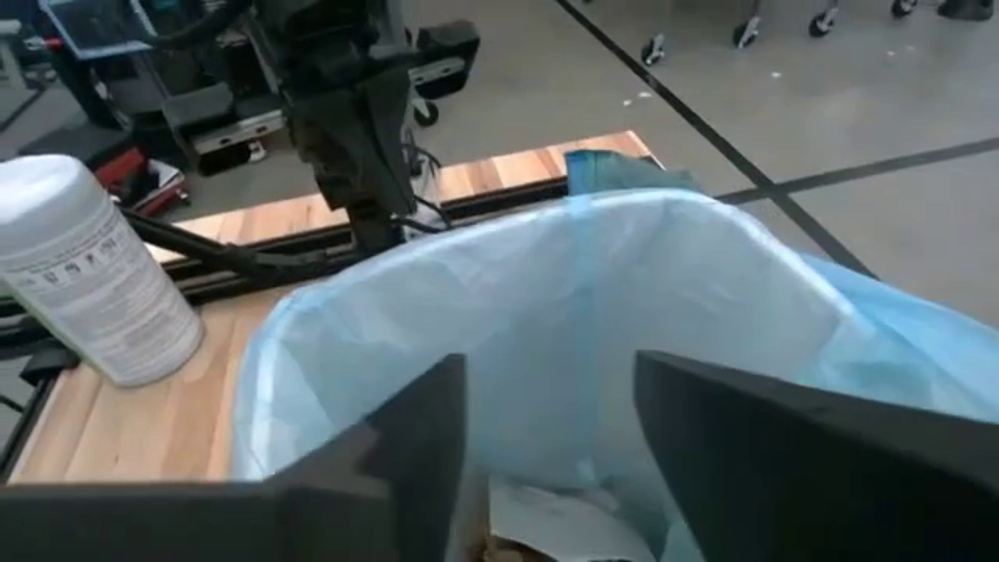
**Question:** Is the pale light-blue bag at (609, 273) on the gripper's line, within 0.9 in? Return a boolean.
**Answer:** false

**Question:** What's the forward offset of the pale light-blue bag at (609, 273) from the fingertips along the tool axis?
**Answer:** Around 4.2 in to go.

